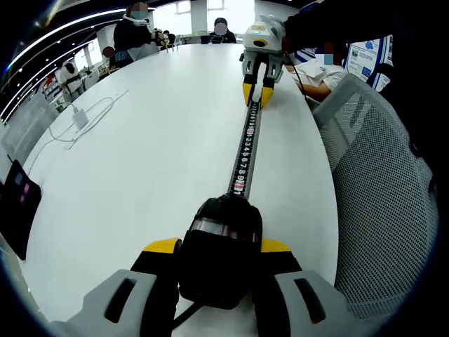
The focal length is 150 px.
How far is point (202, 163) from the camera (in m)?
0.208
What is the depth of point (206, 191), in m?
0.184
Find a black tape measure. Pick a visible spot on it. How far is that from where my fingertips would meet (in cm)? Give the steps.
Where the fingertips would meet: at (225, 240), depth ≈ 11.6 cm
Black tape measure: at (243, 166), depth ≈ 20.4 cm
Ahead = object depth - fingertip depth = 20.4 - 11.6 = 8.8 cm
Right of the fingertips ≈ 2.7 cm
Down from the fingertips ≈ -6.4 cm
Distance = √(ahead² + right² + down²) = √(8.8² + 2.7² + (-6.4)²) = 11.2 cm
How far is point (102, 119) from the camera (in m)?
0.302
